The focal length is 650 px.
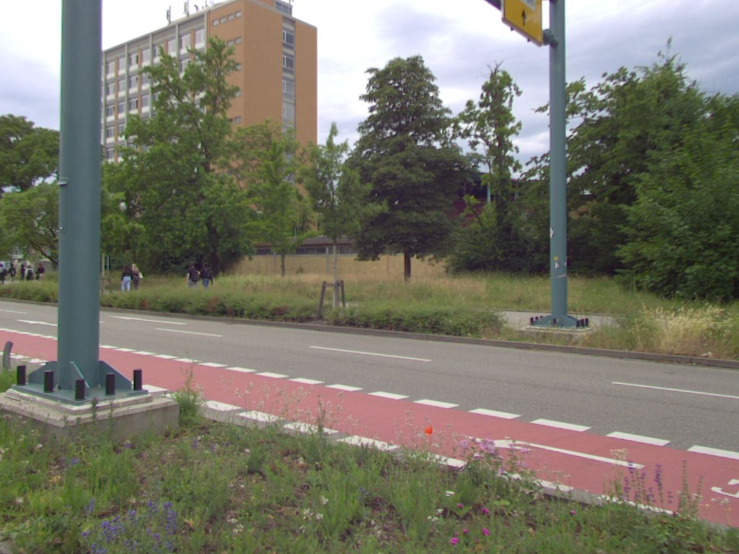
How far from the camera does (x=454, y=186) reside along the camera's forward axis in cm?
3100

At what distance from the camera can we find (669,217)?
22.3 metres

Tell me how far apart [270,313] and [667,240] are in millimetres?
12642

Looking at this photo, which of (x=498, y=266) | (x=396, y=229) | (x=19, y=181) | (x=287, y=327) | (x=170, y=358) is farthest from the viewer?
(x=19, y=181)

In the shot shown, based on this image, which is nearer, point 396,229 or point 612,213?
point 612,213

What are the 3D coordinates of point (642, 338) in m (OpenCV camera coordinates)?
(4.90, 1.07, 12.03)

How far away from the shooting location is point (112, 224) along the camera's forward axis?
26.0 m

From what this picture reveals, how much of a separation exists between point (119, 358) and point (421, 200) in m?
21.0

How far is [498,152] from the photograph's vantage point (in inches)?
1330

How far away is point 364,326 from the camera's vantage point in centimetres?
1654

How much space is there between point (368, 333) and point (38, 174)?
233 feet

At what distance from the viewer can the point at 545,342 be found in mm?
13368

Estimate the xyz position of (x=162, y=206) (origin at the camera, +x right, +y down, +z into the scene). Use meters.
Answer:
(-14.30, -4.71, 43.78)

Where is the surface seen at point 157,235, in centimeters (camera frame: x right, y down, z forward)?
(-1328, -254, 3976)

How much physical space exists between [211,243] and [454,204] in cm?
1640

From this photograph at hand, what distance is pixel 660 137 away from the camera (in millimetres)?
26232

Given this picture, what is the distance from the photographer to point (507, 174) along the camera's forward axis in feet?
112

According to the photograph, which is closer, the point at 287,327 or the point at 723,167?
the point at 287,327

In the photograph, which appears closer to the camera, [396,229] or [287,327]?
[287,327]

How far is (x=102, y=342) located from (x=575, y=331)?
1009 cm

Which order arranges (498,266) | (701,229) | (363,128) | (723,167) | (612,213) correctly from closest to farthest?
(701,229) → (723,167) → (612,213) → (363,128) → (498,266)

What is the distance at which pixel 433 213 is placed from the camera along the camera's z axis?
3020cm

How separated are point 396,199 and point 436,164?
2.55 m
